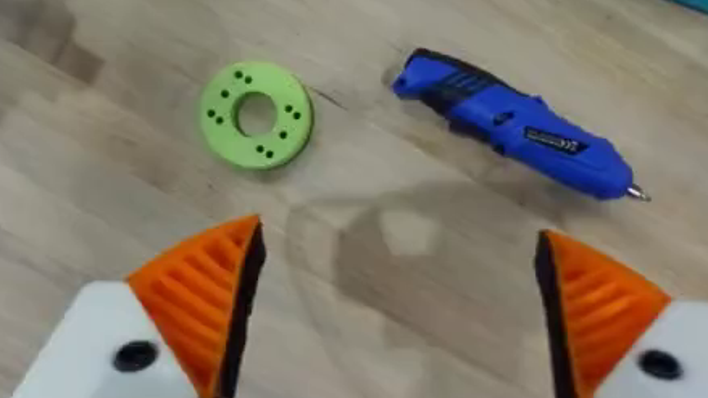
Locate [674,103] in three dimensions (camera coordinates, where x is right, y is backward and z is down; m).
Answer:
(0.273, -0.490, -0.081)

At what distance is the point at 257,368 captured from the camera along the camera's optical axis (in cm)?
50.1

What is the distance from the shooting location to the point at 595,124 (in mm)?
492

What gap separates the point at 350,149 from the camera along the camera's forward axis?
0.499 m

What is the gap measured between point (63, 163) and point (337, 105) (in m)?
0.234

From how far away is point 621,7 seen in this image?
1.613ft

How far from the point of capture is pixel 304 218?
0.500 m

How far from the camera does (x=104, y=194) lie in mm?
504

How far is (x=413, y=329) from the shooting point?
0.497 metres

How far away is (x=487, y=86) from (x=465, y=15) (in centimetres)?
7.7

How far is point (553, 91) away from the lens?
493mm

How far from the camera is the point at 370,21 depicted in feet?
1.635

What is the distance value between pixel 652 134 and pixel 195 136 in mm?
386

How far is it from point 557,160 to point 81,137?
0.390 m

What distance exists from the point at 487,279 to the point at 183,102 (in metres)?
0.297

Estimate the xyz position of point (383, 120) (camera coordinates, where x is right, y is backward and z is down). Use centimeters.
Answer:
(2.5, -49.8, -6.7)

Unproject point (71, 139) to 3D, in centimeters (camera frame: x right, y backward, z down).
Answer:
(-23.6, -50.5, -5.0)

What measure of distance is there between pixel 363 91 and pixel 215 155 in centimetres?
13.6
